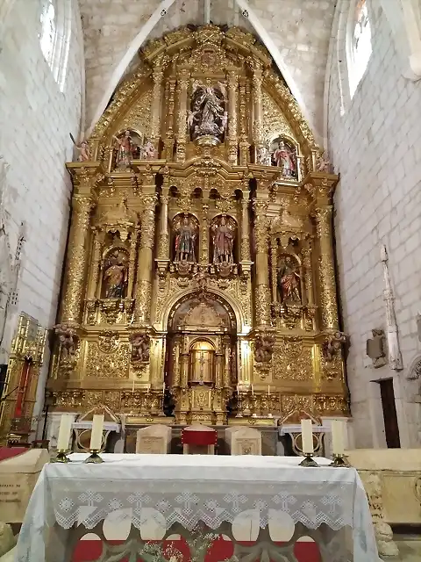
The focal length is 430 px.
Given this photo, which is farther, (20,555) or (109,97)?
(109,97)

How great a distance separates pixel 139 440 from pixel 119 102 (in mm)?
10009

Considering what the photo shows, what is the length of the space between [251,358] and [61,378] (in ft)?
15.0

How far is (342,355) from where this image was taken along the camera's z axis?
10.6 meters

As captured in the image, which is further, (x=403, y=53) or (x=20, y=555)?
(x=403, y=53)

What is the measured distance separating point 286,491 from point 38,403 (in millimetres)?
7921

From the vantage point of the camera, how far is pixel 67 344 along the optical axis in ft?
33.1

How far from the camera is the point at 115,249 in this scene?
11.9 m

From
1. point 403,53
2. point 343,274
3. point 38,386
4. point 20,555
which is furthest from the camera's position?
point 343,274

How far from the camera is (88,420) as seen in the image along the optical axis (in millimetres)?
8844

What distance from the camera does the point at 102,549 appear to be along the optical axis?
140 inches

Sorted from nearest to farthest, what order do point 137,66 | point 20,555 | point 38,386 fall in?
point 20,555
point 38,386
point 137,66

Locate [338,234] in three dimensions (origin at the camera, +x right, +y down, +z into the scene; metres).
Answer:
(3.46, -1.25, 11.57)

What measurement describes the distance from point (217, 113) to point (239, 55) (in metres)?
2.41

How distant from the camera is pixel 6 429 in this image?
7422mm

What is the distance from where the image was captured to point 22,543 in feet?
9.26

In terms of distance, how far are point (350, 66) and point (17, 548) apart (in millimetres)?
12448

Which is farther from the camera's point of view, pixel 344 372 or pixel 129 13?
pixel 129 13

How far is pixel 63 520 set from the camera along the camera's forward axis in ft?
9.43

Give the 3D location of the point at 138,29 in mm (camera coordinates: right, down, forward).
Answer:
(-2178, -7563, 12836)

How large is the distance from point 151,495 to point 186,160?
1048 cm

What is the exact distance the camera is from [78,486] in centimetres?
299

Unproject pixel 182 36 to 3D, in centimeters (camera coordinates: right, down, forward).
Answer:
(-88, -777, 1356)
